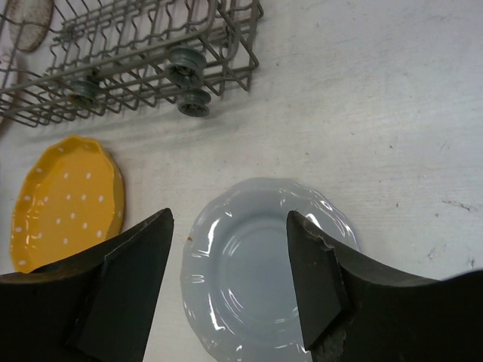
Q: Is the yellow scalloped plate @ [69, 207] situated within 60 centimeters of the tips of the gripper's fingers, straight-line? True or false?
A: True
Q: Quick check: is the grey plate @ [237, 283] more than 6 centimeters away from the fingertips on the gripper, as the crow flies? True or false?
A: True
